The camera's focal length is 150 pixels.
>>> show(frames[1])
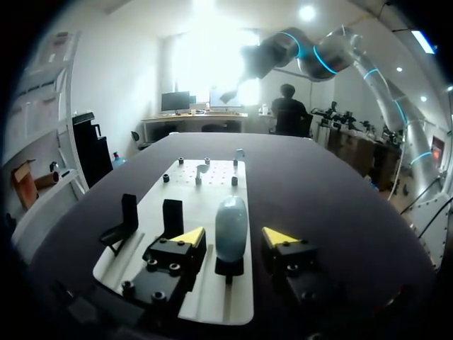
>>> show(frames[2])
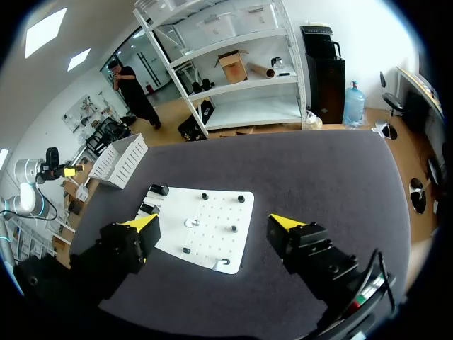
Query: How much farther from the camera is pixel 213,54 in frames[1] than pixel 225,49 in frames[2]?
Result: 34.1 inches
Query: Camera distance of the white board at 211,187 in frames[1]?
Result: 9.2 inches
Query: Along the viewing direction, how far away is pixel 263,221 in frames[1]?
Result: 7.0 inches
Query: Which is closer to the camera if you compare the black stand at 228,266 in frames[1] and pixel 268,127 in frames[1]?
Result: the black stand at 228,266 in frames[1]
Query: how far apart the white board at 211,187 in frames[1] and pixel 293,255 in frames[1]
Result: 7.1 inches
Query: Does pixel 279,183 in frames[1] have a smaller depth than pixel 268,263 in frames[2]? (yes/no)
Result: no
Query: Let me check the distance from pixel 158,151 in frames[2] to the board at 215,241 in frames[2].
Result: 16.6 inches
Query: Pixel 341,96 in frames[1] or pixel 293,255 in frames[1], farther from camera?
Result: pixel 341,96 in frames[1]
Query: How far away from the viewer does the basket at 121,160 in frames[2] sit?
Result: 18.6 inches
